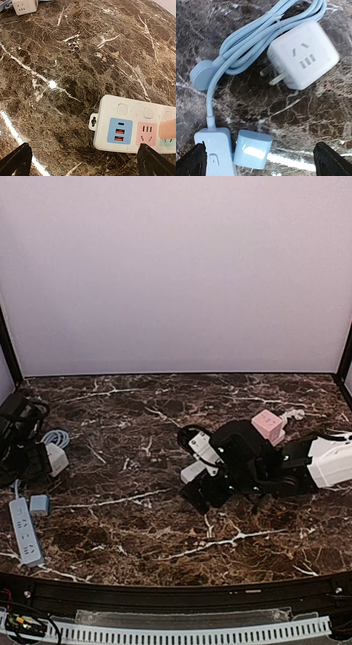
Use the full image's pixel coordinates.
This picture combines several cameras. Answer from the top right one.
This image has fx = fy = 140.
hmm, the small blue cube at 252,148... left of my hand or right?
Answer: left
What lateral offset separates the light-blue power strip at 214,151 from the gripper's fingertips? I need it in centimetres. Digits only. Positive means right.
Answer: -5.7
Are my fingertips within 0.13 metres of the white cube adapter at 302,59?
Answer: yes
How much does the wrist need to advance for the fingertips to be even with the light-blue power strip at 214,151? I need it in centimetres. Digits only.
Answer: 4.0
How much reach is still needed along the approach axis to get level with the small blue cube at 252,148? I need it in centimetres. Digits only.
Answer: 4.4
